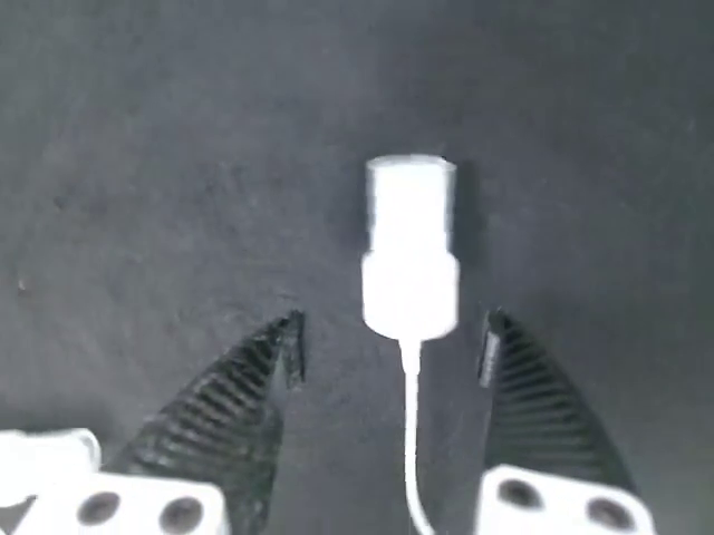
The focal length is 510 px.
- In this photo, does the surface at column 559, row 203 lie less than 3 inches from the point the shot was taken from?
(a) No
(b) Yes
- a
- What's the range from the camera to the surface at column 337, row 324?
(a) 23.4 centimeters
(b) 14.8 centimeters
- b
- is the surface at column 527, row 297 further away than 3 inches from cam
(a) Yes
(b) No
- a
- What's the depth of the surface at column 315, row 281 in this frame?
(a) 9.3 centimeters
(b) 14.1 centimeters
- b
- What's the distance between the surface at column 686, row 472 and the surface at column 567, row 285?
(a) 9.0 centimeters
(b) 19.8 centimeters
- a
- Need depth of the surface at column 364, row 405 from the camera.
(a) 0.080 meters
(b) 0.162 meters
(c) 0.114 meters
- b
